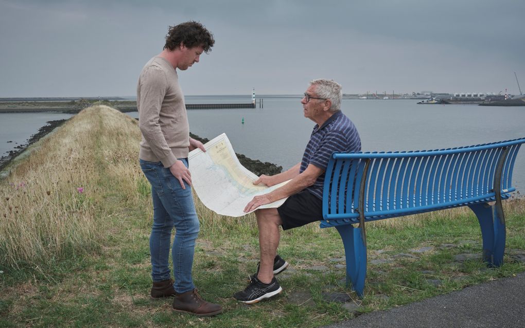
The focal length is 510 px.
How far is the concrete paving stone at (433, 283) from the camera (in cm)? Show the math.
Endpoints: (426, 282), (442, 282)
True size ≈ 13.8 cm
Size in the image = 442 - 426 = 16 px
Depth = focal length * true size / size in the image = 510 * 13.8 / 16 = 439.9 cm
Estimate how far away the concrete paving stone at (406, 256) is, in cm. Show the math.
Endpoints: (393, 255), (419, 257)
True size ≈ 26.1 cm
Size in the image = sqrt((419 - 393)^2 + (257 - 255)^2) = 26 px
Depth = focal length * true size / size in the image = 510 * 26.1 / 26 = 512.0 cm
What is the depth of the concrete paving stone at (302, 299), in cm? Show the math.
Endpoints: (287, 299), (312, 299)
True size ≈ 19.9 cm
Size in the image = 312 - 287 = 25 px
Depth = focal length * true size / size in the image = 510 * 19.9 / 25 = 406.0 cm
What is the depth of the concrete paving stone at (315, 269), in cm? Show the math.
Endpoints: (305, 268), (328, 269)
True size ≈ 22.2 cm
Size in the image = sqrt((328 - 305)^2 + (269 - 268)^2) = 23 px
Depth = focal length * true size / size in the image = 510 * 22.2 / 23 = 492.3 cm
